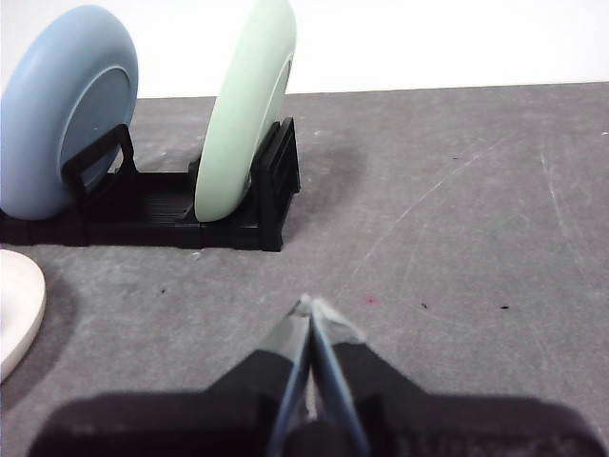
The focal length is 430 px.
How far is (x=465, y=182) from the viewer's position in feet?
1.475

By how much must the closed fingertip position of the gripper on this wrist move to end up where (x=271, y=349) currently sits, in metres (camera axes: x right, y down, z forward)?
(-0.009, 0.001, -0.039)

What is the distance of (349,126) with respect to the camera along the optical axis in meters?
0.615

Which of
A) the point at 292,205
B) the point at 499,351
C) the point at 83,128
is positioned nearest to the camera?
the point at 499,351

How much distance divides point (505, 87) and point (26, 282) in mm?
710

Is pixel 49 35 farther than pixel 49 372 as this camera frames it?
Yes

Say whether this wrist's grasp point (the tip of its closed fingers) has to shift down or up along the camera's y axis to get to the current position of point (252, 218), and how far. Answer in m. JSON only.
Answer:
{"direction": "up", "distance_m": 0.034}

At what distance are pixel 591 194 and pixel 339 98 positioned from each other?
42.9 cm

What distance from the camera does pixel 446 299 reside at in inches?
12.12

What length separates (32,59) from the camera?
0.971 feet

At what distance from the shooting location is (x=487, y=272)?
0.328m

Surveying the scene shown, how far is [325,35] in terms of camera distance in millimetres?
716

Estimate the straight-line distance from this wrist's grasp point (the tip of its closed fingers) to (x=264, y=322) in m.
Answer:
0.177

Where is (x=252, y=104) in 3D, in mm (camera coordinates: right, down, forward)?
(-40, -83, 289)

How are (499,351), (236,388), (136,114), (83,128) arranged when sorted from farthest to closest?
(136,114)
(83,128)
(499,351)
(236,388)

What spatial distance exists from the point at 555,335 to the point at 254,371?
253 millimetres

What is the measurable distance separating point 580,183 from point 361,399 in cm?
44.8

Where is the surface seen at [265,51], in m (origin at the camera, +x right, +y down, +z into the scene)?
(-0.031, -0.118, 0.288)

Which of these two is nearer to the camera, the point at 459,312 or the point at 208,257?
the point at 459,312

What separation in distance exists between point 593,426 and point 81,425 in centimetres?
25.6

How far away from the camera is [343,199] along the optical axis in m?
0.440

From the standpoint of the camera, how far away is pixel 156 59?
774 millimetres

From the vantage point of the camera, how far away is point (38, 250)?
39.8 centimetres

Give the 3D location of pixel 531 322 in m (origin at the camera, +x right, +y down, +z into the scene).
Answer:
(0.144, 0.062, 0.284)

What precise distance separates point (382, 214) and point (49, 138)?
0.284 metres

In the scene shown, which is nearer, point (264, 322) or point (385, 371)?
point (385, 371)

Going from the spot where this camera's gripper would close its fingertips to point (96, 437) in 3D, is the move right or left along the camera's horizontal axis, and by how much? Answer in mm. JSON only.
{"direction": "left", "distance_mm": 26}
